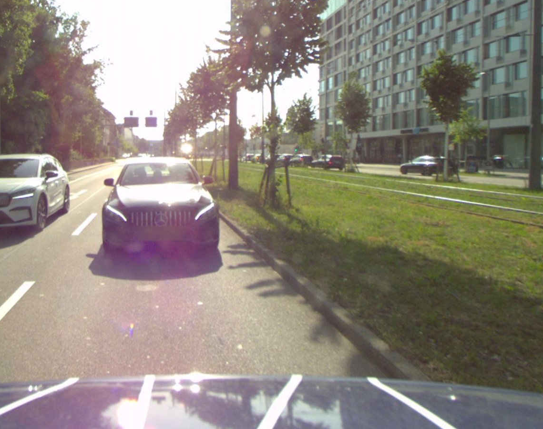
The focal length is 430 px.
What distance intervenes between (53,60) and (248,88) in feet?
76.0

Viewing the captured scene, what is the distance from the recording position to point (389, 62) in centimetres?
6980

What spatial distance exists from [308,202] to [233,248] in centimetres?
647

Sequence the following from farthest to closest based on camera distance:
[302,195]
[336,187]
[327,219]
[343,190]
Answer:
[336,187] → [343,190] → [302,195] → [327,219]

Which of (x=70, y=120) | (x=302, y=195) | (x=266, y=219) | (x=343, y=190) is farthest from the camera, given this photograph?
(x=70, y=120)

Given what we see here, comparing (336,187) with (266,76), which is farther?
(336,187)

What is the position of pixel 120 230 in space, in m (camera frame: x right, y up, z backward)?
(-2.18, -0.27, -5.98)

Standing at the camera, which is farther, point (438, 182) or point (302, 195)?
point (438, 182)

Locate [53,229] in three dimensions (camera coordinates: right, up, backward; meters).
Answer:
(-4.87, -0.41, -8.93)

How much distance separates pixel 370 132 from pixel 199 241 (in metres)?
72.0

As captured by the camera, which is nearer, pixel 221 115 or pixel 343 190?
pixel 343 190

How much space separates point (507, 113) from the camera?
50293mm

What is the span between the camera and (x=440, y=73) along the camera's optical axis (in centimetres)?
2333

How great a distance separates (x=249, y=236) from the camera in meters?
8.23

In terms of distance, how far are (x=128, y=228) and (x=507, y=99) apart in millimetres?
51695

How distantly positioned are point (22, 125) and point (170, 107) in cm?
2771

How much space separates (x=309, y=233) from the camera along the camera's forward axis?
8.64 m

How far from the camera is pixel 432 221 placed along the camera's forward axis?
10554mm

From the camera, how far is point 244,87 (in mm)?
11278

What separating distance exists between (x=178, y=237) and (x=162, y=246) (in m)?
0.25

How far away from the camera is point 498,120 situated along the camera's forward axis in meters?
50.8

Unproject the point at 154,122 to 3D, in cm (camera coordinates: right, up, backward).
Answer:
(-1772, 1363, -6255)

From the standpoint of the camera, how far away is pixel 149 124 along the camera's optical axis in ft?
204
